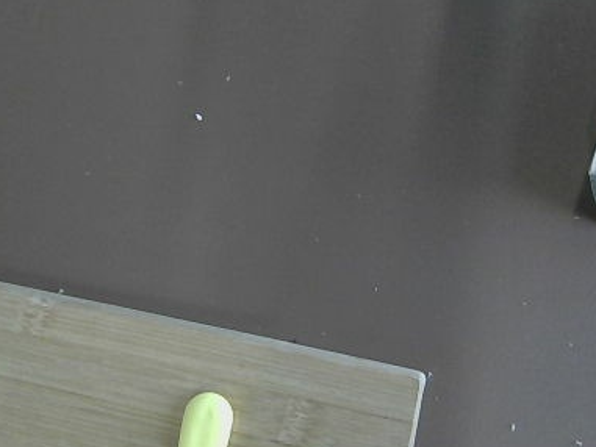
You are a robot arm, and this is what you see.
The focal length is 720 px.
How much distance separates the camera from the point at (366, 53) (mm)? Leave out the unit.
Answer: 338
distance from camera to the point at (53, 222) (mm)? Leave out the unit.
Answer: 374
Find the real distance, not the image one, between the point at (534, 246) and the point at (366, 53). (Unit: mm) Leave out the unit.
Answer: 118
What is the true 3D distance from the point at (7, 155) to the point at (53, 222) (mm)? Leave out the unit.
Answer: 43
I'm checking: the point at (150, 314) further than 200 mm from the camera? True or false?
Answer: True
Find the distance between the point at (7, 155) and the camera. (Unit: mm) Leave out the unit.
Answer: 381
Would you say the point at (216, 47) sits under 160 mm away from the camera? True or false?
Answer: False
